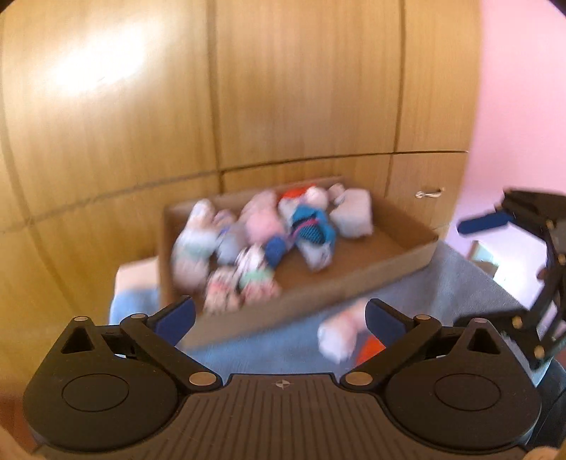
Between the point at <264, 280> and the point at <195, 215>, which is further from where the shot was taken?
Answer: The point at <195, 215> is further away.
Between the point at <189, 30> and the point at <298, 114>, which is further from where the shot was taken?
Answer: The point at <298, 114> is further away.
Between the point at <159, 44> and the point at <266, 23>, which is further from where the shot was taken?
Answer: The point at <266, 23> is further away.
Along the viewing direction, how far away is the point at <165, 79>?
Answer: Around 10 in.
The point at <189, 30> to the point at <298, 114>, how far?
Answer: Looks like 8 in.
